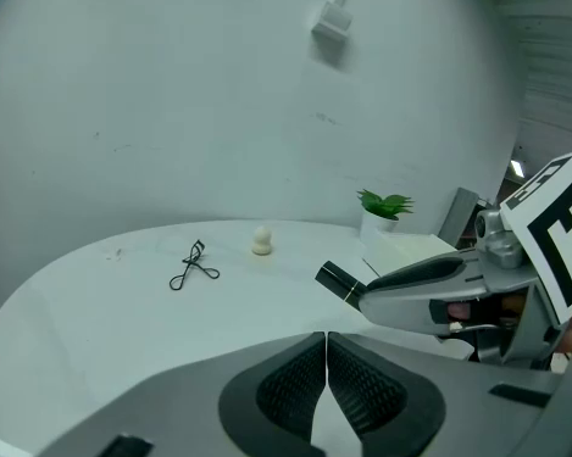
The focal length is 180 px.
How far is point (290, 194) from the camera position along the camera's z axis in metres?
0.554

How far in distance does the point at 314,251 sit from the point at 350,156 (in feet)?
1.118

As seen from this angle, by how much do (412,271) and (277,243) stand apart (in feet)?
1.113

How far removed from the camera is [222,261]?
356 millimetres

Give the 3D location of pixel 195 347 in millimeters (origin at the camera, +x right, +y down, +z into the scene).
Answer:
(-115, 141, 195)

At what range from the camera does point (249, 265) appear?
14.10 inches

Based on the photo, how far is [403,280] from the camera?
13.8 cm

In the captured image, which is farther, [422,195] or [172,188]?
[422,195]

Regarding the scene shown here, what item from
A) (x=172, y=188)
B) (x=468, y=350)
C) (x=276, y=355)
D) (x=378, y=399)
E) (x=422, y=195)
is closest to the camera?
(x=378, y=399)

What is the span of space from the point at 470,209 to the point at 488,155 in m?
0.552

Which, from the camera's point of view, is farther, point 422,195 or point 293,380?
point 422,195

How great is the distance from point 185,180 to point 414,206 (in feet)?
2.963

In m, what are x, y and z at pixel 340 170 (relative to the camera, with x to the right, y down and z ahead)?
(0.171, -0.191, 0.563)

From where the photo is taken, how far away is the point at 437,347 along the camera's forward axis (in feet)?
0.651

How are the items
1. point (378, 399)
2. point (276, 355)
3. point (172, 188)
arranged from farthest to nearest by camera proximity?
1. point (172, 188)
2. point (276, 355)
3. point (378, 399)

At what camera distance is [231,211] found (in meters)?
0.526

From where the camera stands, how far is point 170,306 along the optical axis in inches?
9.53

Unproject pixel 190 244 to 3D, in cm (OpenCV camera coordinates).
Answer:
(-20.6, 3.2, 39.0)

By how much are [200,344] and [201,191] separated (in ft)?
1.252

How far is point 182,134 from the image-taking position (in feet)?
1.341

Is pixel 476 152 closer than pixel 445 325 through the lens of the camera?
No

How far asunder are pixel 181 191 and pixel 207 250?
19.6 centimetres

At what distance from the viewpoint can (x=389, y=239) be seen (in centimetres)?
38.6
